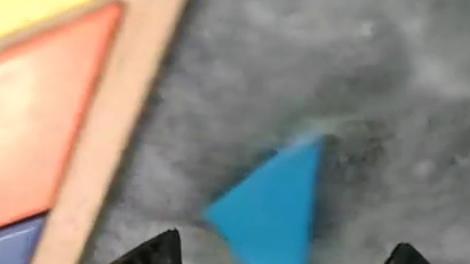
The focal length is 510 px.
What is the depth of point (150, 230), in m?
0.131
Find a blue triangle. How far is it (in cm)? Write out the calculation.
Pixel: (275, 220)
Edges: (208, 205), (312, 221)
Span in pixels = sqrt((312 - 208)^2 + (221 - 205)^2) = 105 px
Physical span ≈ 2.4 cm
Distance from the camera = focal length * physical span / span in pixels = 510 * 2.4 / 105 = 11.7 cm
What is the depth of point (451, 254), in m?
0.133
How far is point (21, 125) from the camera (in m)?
0.111
